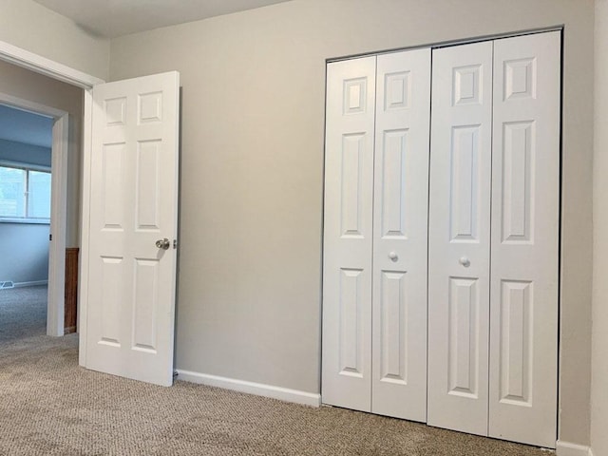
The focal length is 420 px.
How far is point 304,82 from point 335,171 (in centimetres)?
57

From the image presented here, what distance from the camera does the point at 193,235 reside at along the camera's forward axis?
279cm

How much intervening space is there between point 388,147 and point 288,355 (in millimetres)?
1330

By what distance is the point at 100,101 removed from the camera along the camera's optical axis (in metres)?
2.96

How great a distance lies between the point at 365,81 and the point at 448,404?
1781 mm

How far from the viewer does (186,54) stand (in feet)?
9.28

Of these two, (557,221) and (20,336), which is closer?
(557,221)

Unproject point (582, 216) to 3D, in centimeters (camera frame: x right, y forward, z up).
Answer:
(128, 194, 5)

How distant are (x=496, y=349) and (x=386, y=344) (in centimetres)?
55

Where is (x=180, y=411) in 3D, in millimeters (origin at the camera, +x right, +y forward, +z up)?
(-666, 2283, -995)

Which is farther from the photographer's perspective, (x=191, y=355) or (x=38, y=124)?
(x=38, y=124)

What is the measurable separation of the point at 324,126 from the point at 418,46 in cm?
65

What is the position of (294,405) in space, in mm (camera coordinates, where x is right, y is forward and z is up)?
(-57, 2420, -1016)

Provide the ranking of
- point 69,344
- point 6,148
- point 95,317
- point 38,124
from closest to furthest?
1. point 95,317
2. point 69,344
3. point 38,124
4. point 6,148

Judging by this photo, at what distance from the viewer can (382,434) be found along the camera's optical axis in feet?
6.81

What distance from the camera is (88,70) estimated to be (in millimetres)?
2961

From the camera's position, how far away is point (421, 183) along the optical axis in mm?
2236

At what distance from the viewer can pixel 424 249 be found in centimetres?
223

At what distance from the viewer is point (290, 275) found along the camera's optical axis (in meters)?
2.51

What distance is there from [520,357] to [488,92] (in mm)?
1315

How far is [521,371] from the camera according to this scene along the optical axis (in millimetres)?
2037

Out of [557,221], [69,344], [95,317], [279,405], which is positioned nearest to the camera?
[557,221]

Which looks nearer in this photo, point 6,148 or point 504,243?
point 504,243
